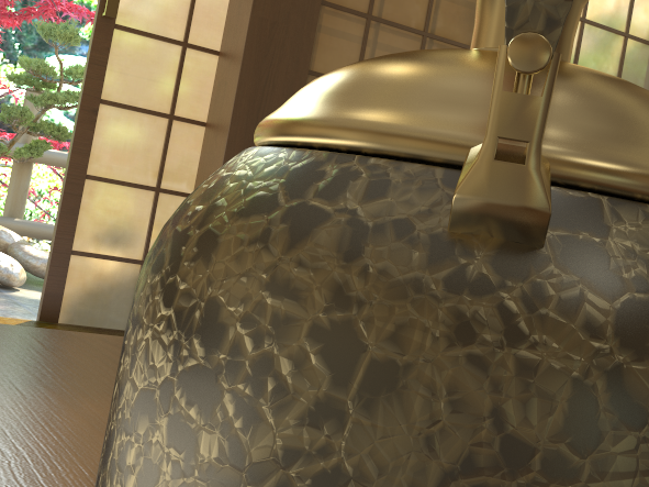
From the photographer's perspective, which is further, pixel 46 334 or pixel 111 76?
pixel 111 76

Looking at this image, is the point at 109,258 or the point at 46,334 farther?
the point at 109,258

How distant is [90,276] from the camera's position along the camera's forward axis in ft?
10.4

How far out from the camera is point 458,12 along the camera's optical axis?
3681mm

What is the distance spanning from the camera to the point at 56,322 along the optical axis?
312cm

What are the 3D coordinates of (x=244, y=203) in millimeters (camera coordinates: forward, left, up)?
(202, 17, 8)

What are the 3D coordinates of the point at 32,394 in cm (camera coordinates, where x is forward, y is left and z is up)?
(58, 17, -9)

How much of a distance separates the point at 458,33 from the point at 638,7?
97 centimetres

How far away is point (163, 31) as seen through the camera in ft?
10.5

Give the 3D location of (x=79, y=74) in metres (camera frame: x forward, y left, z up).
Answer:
(4.90, 1.26, 0.87)

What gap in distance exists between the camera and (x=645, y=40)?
4.20 metres

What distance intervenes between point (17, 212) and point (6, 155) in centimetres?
69

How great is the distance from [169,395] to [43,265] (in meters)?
4.74

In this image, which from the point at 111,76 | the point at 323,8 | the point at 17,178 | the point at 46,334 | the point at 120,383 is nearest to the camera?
the point at 120,383

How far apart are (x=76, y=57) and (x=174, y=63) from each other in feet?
20.7

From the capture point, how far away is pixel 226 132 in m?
3.15

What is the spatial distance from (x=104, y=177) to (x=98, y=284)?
1.15ft

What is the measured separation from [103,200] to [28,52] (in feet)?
20.9

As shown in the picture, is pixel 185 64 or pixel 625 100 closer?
pixel 625 100

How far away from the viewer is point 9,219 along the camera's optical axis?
545 cm

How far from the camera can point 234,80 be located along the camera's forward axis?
316 cm

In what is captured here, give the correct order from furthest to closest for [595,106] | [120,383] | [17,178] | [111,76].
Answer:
[17,178], [111,76], [120,383], [595,106]

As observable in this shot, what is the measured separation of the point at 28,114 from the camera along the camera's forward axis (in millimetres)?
4695
